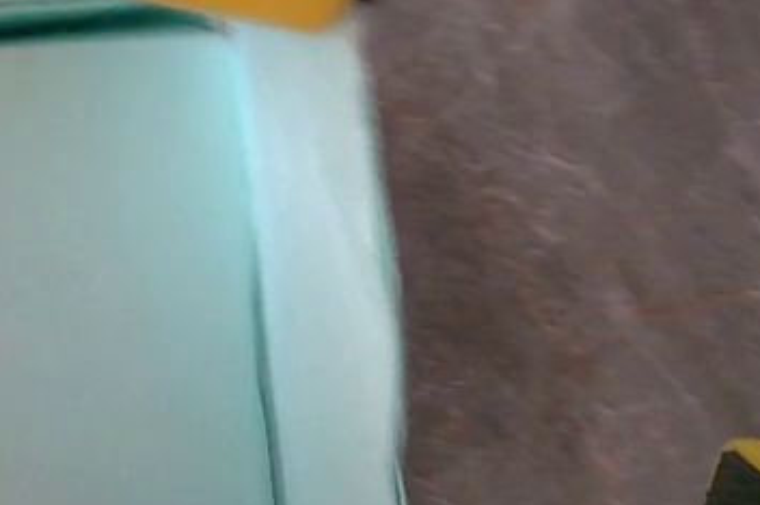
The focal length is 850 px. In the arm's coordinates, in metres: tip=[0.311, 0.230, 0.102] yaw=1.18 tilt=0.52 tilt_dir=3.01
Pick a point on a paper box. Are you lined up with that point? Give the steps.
Paper box: at (80, 365)
Where the gripper would land: (344, 348)
Offset right in the picture ~ -0.021 m
Offset up in the picture ~ 0.013 m, ignoring height (the point only appears below the landing spot because of the viewpoint)
Picture right, in the arm's axes = (cos(yaw), sin(yaw)) = (cos(1.18), sin(1.18)) = (0.381, 0.925)
Picture up, in the arm's axes = (-sin(yaw), cos(yaw)) = (-0.925, 0.381)
Move = offset right * picture right + offset up * picture up = -0.021 * (0.381, 0.925) + 0.013 * (-0.925, 0.381) = (-0.020, -0.014) m
New position = tip + move = (0.311, 0.230) + (-0.020, -0.014) = (0.291, 0.216) m
Length of the move = sqrt((-0.020)**2 + (-0.014)**2) = 0.024 m
Lined up (within 0.02 m)? 0.024 >= 0.02, so no
